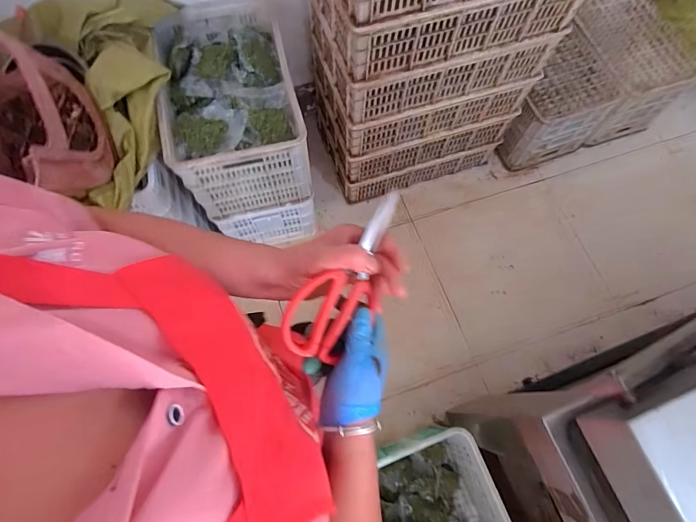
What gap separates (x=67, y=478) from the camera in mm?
163

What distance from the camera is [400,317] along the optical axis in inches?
56.81

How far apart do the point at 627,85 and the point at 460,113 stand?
0.717 m

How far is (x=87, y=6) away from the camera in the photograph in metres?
0.993

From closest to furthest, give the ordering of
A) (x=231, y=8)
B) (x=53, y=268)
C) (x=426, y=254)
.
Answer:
(x=53, y=268) < (x=231, y=8) < (x=426, y=254)

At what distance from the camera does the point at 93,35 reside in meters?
0.990

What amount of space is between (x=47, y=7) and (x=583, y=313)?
1945 millimetres

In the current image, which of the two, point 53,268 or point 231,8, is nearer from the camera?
point 53,268

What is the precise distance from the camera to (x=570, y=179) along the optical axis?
1.690 metres

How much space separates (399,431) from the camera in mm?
1280

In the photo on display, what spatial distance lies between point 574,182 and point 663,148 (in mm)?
459

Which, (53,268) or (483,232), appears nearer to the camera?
(53,268)

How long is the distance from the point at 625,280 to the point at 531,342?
0.529 metres

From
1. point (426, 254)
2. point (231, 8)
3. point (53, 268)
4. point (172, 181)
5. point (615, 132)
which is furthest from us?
point (615, 132)

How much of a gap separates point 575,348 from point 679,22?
1530 mm

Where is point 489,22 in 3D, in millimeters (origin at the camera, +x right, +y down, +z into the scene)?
(352, -588, 958)

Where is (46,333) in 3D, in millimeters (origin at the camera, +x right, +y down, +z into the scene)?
(-134, 32, 167)

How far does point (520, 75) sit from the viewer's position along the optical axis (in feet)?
3.914

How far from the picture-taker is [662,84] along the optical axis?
1.486m

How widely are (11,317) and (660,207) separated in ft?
7.231

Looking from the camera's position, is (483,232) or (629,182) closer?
(483,232)

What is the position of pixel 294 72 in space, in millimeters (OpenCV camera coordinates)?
(-212, -748, 1529)

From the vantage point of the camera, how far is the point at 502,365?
4.489ft
